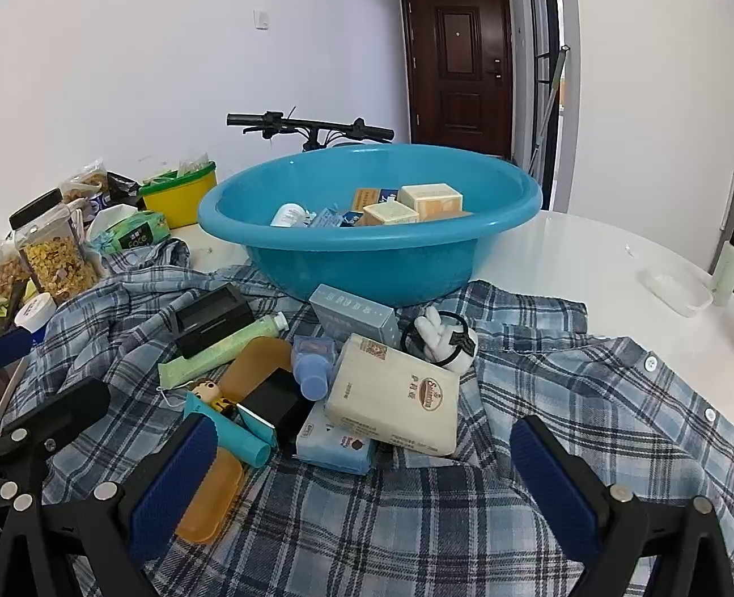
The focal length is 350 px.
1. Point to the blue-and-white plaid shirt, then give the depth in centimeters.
(391, 550), 14.1 cm
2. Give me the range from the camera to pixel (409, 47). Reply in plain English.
Somewhere near 320.4 cm.
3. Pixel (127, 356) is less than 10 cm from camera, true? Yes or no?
No.
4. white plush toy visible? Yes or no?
Yes.
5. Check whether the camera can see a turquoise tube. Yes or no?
Yes.
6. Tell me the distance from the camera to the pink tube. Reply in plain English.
There isn't a pink tube in this view.
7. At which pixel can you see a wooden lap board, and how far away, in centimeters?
I can't answer that: there isn't a wooden lap board in the photo.
